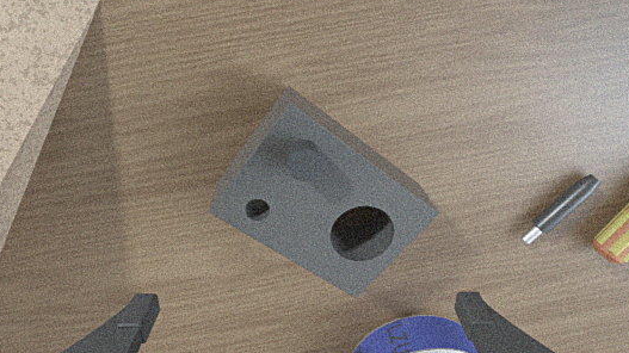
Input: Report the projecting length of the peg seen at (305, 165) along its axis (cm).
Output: 1
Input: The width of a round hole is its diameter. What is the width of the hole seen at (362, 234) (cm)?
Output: 3
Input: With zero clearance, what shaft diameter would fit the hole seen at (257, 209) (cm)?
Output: 1
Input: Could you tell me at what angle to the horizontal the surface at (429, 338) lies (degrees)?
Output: 90
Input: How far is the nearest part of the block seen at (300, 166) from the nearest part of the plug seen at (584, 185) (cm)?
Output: 7
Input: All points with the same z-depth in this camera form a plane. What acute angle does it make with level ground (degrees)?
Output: 24
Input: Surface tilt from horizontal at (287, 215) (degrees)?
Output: 0
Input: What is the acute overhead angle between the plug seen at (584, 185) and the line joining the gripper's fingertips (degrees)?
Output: 51
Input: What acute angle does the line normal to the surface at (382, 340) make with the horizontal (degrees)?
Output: 0
